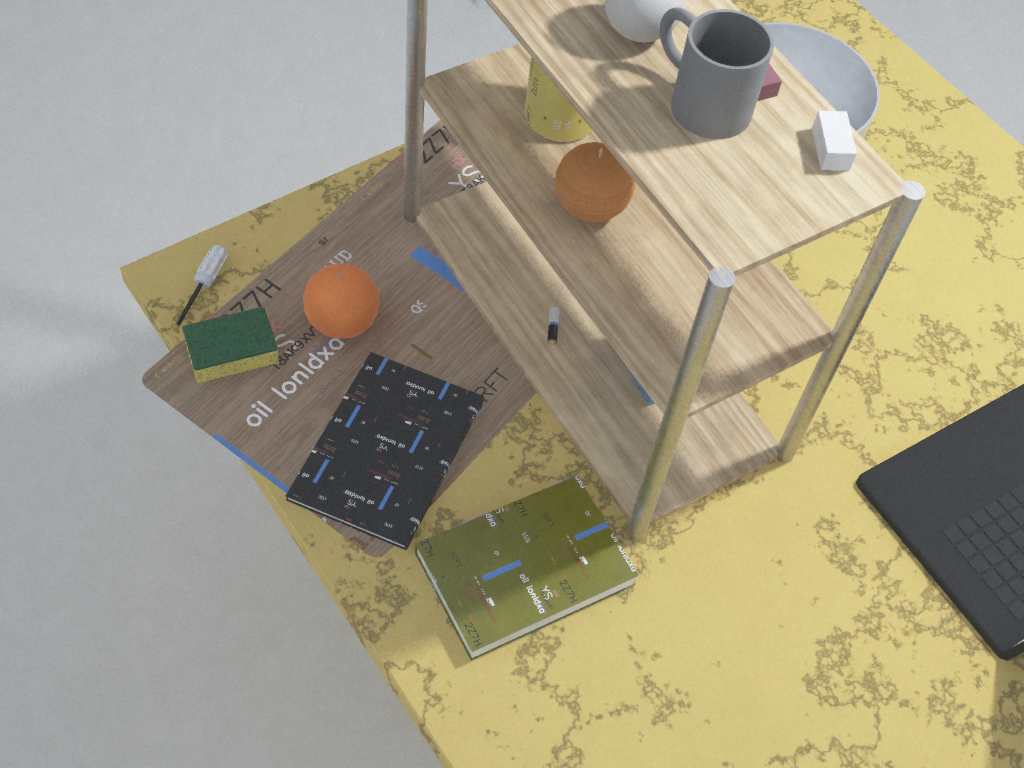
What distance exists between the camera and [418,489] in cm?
133.0

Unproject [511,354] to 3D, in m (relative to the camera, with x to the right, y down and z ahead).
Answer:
(-0.001, -0.032, 1.437)

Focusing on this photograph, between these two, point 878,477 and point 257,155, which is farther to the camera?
point 257,155

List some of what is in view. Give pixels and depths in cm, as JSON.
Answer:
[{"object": "block", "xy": [834, 140], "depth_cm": 105.1}]

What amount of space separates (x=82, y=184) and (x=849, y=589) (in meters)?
1.579

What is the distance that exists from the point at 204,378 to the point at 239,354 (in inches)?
1.79

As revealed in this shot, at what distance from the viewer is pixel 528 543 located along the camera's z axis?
129.3 centimetres

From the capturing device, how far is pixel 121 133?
239.9cm

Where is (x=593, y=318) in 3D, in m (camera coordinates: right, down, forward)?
(0.074, -0.060, 1.218)

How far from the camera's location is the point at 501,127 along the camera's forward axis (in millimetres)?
1337

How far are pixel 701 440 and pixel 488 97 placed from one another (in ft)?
1.365

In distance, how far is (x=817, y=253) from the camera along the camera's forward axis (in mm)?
1556

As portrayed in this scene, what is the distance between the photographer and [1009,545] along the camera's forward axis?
4.409ft

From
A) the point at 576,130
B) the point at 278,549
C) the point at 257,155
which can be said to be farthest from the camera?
the point at 257,155

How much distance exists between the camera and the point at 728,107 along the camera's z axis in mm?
1040

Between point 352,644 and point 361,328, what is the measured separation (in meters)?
0.658

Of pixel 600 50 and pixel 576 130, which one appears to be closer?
pixel 600 50

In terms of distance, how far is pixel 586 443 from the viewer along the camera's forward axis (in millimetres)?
1376
